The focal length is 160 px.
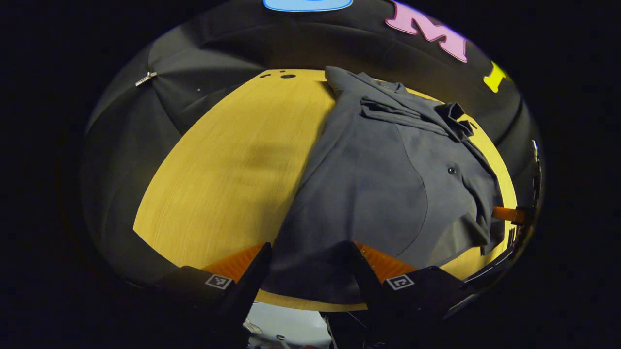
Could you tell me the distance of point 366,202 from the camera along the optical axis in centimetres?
17.3

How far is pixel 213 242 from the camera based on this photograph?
0.144 metres

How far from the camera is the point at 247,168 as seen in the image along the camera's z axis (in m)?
0.207

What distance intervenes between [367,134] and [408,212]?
162 millimetres

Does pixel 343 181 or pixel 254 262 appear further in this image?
pixel 343 181

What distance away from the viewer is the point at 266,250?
0.127m

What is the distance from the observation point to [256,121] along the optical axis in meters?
0.273

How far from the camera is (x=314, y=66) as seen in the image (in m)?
0.461

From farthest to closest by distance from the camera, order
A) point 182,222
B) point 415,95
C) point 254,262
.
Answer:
point 415,95, point 182,222, point 254,262

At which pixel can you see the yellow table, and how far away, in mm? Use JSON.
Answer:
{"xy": [228, 174], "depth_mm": 201}

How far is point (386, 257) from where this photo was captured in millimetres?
101

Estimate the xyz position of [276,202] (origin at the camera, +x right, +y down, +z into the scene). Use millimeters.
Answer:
(-40, 32, 178)

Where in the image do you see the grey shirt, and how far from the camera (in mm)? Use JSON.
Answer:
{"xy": [383, 184], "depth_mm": 187}

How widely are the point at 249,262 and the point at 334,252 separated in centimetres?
8.5

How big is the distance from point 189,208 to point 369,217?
0.778 ft

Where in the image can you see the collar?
(453, 118)

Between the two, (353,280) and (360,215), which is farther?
(360,215)

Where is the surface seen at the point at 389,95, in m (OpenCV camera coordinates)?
(0.199, -0.237, 0.301)

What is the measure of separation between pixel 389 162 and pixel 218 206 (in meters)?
0.248

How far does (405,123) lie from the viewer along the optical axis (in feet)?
0.884
